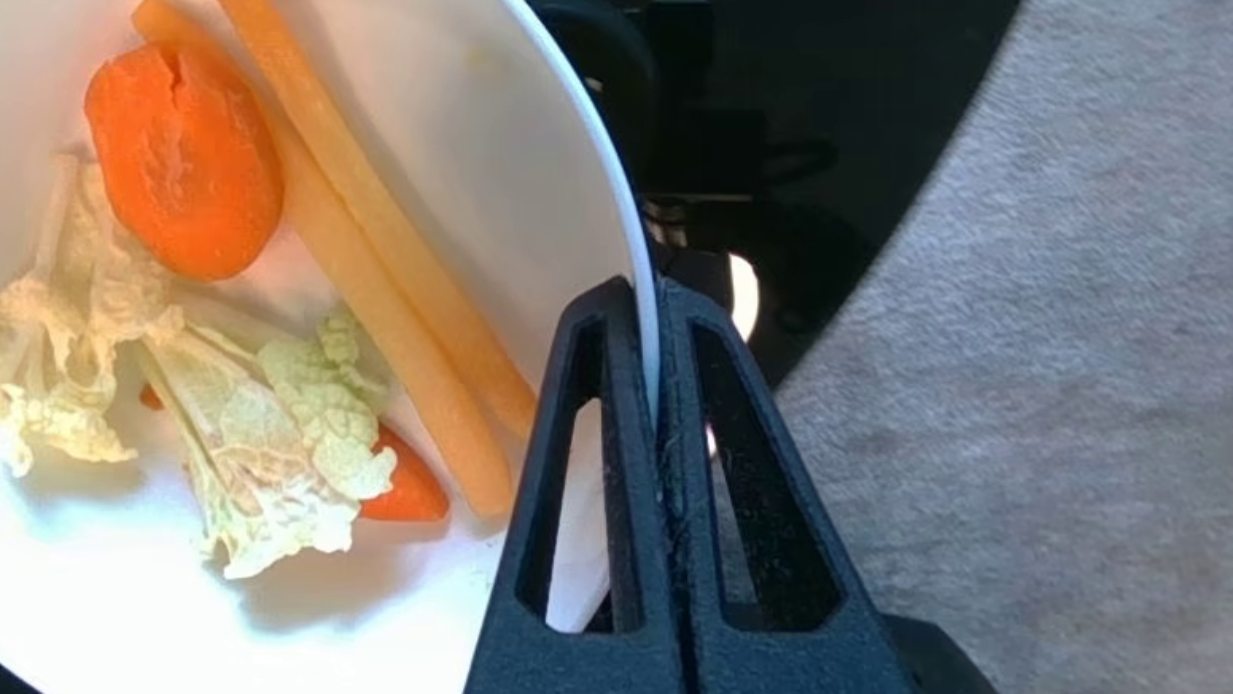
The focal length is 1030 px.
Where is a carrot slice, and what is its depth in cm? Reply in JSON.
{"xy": [172, 112], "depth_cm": 14.9}
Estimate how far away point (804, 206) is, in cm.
31.5
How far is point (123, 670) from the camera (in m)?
0.156
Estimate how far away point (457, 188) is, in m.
0.152
